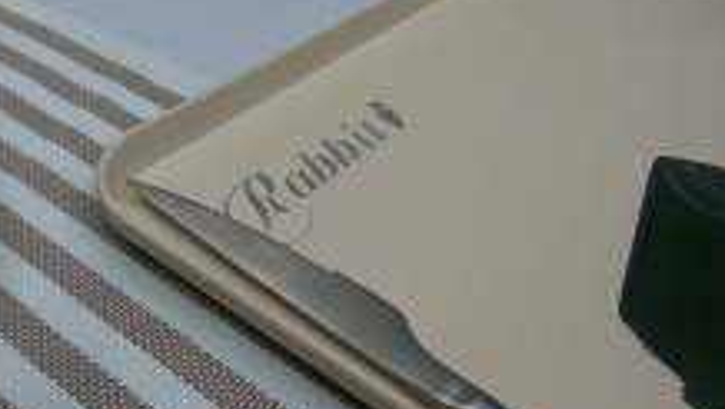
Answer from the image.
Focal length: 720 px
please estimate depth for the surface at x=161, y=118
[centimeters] ~24.2 cm
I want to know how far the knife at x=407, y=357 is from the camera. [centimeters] ~19.2 cm
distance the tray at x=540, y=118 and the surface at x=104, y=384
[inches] ~8.2 in
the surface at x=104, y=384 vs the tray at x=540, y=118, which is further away the tray at x=540, y=118
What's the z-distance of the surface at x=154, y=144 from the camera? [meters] ~0.239 m
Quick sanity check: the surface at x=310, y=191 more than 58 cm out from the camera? no
